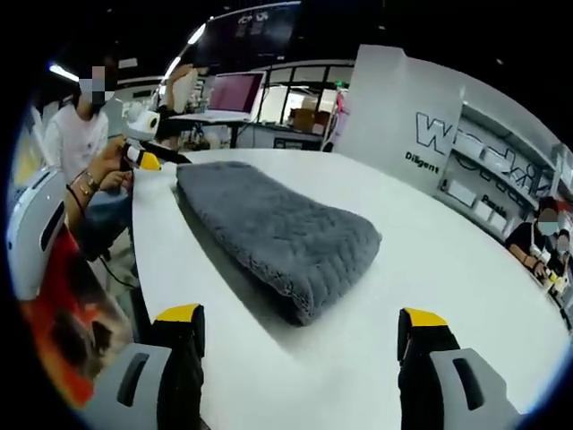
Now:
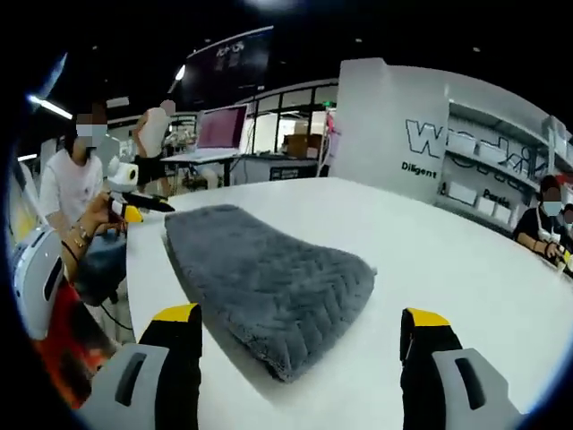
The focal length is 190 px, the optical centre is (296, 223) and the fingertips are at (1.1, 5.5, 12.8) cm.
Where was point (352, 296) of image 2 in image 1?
[362, 251]
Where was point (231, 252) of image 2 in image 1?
[245, 203]
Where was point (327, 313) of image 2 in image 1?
[342, 261]
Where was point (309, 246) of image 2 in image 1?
[320, 206]
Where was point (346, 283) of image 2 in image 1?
[357, 239]
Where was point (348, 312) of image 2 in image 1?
[359, 264]
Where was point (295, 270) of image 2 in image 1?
[309, 224]
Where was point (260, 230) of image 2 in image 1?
[272, 187]
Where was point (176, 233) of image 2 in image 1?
[189, 182]
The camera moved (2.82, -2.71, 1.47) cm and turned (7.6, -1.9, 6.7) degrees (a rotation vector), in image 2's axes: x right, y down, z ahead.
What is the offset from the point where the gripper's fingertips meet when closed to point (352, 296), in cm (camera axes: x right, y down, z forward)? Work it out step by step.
Same point in image 1: (362, 251)
Lens distortion: too large to triangulate
Depth ≈ 18.5 cm
Right of the camera ≈ 5.9 cm
Down from the camera ≈ 7.7 cm
Offset = (right, down, depth) − fingertips = (5.9, 7.7, 18.5) − (1.1, 5.5, 12.8) = (4.8, 2.2, 5.7) cm
If I closed now, would that point be between the fingertips? no
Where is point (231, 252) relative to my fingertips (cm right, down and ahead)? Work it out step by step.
Same point in image 1: (245, 203)
Lens distortion: too large to triangulate
Depth ≈ 25.5 cm
Right of the camera ≈ -9.2 cm
Down from the camera ≈ 4.1 cm
Offset = (right, down, depth) − fingertips = (-9.2, 4.1, 25.5) − (1.1, 5.5, 12.8) = (-10.3, -1.4, 12.7) cm
If I closed now, would that point be between the fingertips? no
